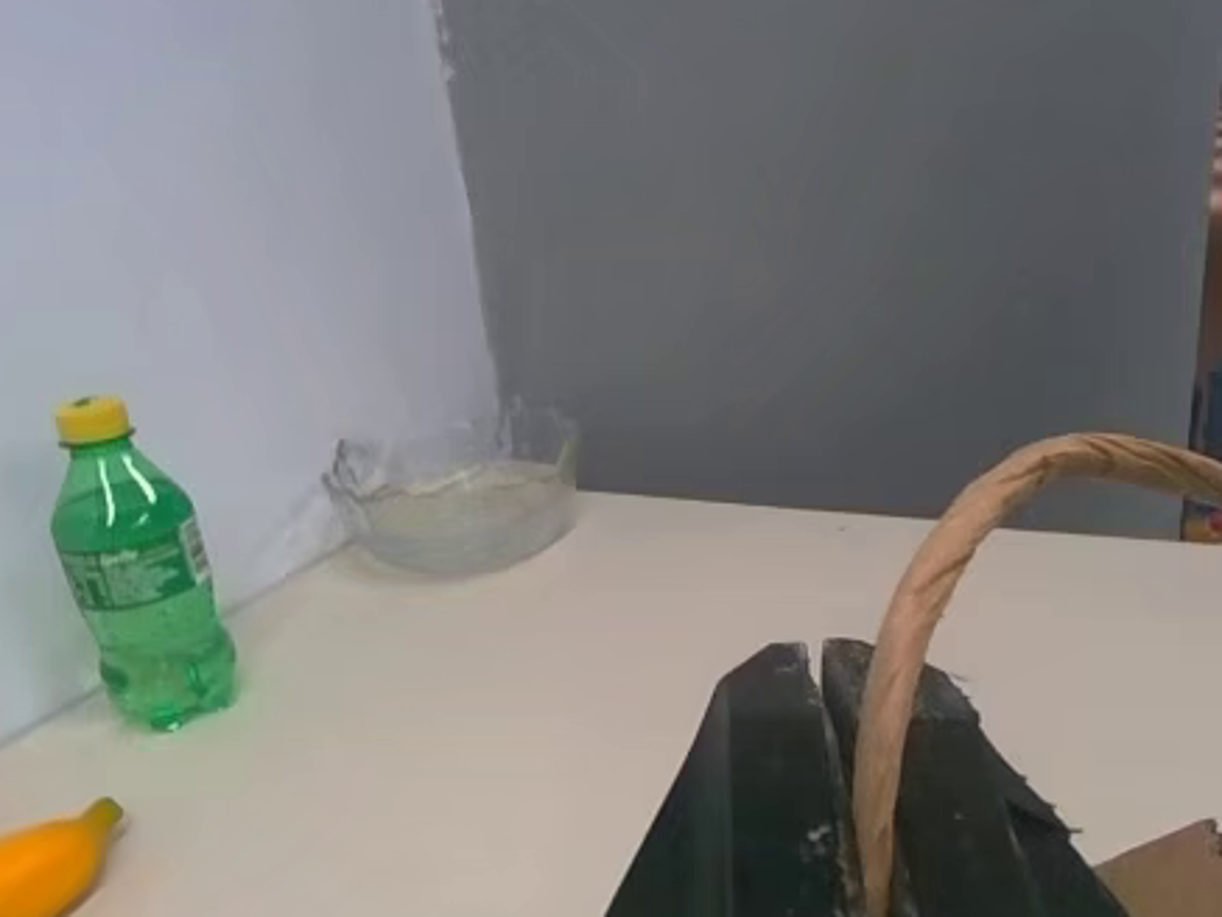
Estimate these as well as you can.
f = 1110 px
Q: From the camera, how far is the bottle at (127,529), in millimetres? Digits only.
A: 498
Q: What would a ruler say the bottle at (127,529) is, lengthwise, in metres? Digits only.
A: 0.163
